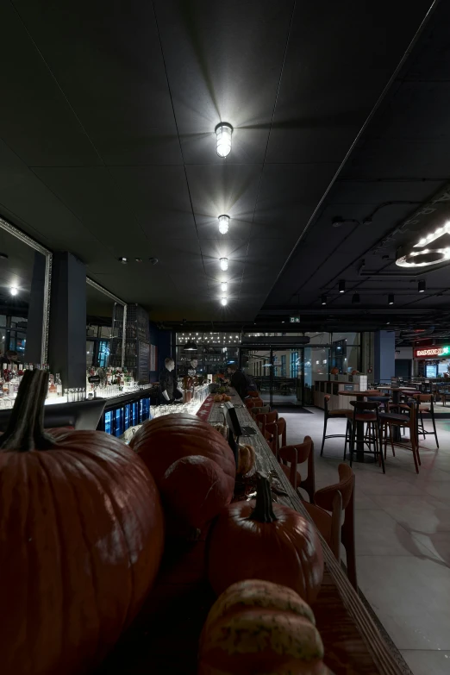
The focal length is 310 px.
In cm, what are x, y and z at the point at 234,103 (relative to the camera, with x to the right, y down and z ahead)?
(7, -179, 239)

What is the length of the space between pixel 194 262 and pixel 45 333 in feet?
9.23

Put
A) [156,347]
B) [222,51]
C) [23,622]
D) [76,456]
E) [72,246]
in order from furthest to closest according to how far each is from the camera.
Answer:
1. [156,347]
2. [72,246]
3. [222,51]
4. [76,456]
5. [23,622]

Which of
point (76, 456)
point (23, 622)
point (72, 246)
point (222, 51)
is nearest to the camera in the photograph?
point (23, 622)

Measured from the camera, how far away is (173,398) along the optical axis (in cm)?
582

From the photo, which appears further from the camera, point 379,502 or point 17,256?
point 17,256

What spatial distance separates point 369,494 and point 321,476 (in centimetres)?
77

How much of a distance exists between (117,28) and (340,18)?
1311mm

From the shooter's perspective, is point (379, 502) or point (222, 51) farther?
point (379, 502)

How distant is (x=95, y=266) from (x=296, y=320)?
7.95 metres

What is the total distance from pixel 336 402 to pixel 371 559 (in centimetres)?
903

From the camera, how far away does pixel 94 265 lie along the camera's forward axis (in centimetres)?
592

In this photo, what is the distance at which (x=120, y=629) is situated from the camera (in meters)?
0.34

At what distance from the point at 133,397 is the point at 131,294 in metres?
2.85

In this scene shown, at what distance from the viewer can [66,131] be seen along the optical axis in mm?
2625

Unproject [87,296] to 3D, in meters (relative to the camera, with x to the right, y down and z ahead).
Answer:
(-3.73, -1.10, 8.47)

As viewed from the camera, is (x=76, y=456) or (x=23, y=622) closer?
(x=23, y=622)

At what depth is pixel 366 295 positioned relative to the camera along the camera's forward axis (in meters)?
10.7

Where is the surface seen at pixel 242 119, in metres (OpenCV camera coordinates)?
(0.14, -1.77, 2.53)

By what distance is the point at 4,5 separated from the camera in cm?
174

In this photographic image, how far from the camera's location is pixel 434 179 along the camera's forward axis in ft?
13.8

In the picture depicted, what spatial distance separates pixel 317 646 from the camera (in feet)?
0.86

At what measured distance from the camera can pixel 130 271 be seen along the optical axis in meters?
6.29
